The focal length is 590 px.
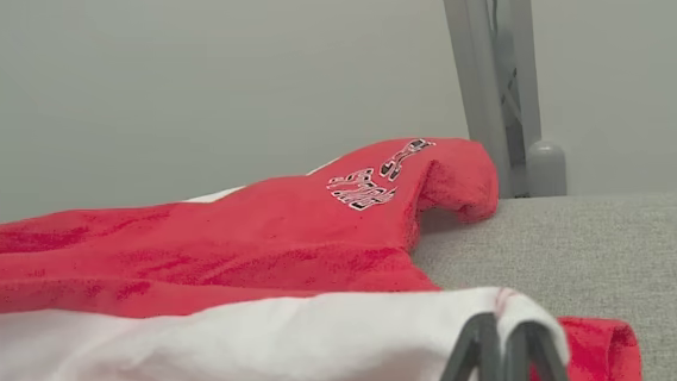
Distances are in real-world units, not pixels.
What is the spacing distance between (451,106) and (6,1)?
42.1 cm

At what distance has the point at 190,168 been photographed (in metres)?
0.70

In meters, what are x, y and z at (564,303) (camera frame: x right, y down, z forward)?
(0.092, 0.045, 0.230)

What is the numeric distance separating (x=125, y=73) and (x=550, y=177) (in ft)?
1.41

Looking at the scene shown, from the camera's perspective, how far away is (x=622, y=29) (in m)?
0.48

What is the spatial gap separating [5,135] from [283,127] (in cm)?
32.0

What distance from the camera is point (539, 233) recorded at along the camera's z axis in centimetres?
28.4

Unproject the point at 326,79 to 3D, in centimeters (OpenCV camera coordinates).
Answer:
(-0.8, -10.3, 59.4)

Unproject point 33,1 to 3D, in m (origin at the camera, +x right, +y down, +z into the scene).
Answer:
(-0.269, -0.168, 0.648)

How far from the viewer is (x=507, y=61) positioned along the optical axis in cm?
53.3

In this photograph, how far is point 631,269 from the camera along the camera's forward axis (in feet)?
0.79

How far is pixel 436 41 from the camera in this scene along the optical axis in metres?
0.54

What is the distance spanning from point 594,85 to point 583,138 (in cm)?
5.5

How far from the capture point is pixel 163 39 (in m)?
0.63

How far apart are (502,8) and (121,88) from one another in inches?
15.20

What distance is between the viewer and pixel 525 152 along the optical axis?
574mm

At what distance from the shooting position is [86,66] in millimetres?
671
